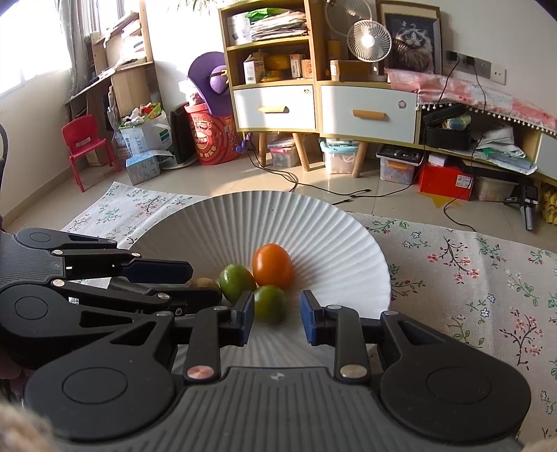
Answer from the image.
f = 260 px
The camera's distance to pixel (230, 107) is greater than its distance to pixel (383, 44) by 400 mm.
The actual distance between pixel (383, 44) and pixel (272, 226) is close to 947 mm.
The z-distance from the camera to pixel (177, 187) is 1148 mm.
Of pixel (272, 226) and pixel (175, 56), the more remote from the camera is pixel (175, 56).
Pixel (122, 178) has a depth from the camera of 1389 mm.
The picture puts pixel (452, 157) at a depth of 779 mm.
